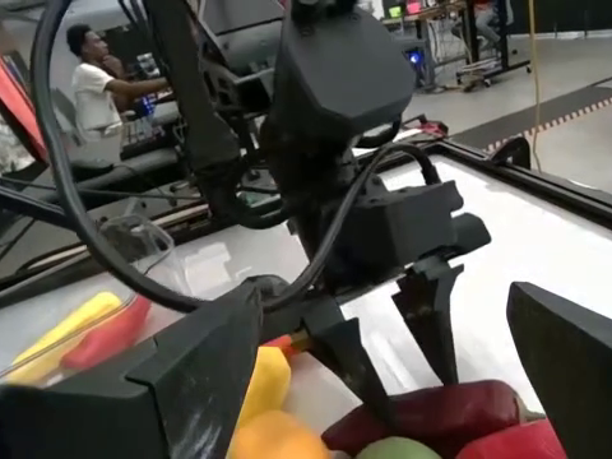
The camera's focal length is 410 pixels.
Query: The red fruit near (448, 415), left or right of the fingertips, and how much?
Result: Right by 5.0 cm.
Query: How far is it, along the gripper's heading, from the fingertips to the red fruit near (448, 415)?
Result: Around 9.2 cm.
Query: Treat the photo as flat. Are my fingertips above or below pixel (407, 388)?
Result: Above.
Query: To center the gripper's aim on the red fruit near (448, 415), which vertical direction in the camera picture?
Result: Down.
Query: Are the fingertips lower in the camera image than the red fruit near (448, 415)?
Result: No.
